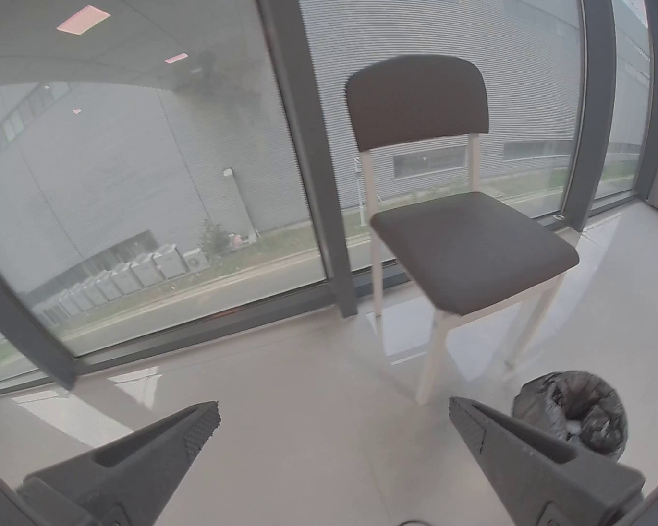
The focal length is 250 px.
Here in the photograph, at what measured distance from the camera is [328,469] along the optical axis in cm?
52.4

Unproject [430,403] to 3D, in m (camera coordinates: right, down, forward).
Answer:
(0.295, 0.403, 0.623)

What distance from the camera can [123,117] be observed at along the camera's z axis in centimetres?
50.6

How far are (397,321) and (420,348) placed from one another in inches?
5.44

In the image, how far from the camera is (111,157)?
1.793 feet

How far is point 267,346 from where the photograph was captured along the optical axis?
2.906ft

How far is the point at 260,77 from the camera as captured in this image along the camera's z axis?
56.3 centimetres

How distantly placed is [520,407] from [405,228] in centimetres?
48.7

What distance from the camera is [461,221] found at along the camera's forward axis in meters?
0.53

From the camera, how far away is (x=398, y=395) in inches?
26.10

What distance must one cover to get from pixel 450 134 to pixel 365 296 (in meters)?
0.67

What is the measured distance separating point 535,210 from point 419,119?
1078 millimetres

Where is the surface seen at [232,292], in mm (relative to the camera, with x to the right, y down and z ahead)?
(-381, 112, 940)

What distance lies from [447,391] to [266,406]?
0.56 m

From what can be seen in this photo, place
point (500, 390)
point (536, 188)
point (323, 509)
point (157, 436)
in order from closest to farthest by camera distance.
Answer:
point (157, 436)
point (323, 509)
point (500, 390)
point (536, 188)

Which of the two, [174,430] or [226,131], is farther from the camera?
[226,131]

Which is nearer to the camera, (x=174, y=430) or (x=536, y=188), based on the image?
(x=174, y=430)

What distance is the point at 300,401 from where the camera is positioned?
0.69 m

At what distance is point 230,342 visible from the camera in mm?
923

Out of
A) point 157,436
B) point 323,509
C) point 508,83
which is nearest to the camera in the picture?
point 157,436

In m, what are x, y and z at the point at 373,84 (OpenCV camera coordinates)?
(0.097, -0.393, 0.481)

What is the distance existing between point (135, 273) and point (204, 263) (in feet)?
0.89

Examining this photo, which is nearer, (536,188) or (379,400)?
(379,400)
